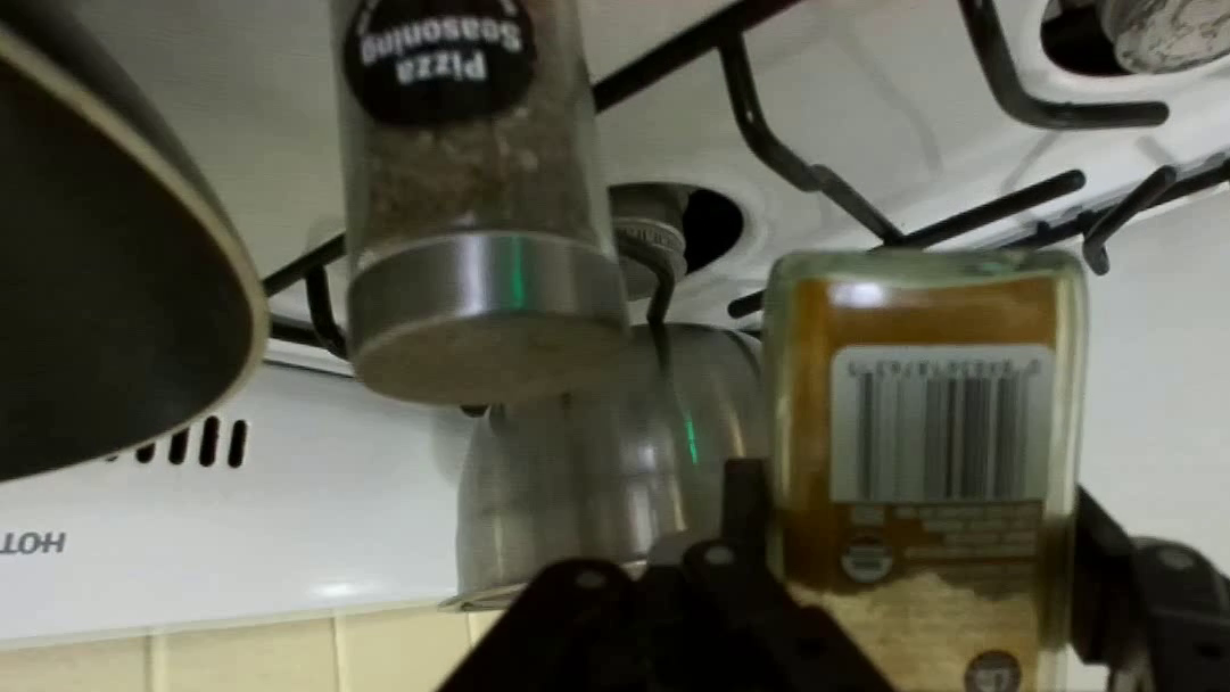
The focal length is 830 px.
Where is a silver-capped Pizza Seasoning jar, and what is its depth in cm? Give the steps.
Location: (487, 303)
Edge pixels: (347, 205), (605, 192)
Size in the image = √((605 − 347)² + (205 − 192)²) = 258 px
Real size ≈ 4.0 cm
Distance from the camera = focal length × real size / size in the image = 830 × 4.0 / 258 = 12.9 cm
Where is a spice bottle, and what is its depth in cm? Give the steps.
Location: (923, 343)
Edge pixels: (772, 471), (1074, 474)
Size in the image = √((1074 − 772)² + (474 − 471)²) = 302 px
Real size ≈ 4.9 cm
Distance from the camera = focal length × real size / size in the image = 830 × 4.9 / 302 = 13.5 cm
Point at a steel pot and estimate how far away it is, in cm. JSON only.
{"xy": [594, 464], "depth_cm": 26.0}
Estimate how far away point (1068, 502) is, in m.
0.134
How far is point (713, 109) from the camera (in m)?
0.262
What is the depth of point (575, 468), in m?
0.261
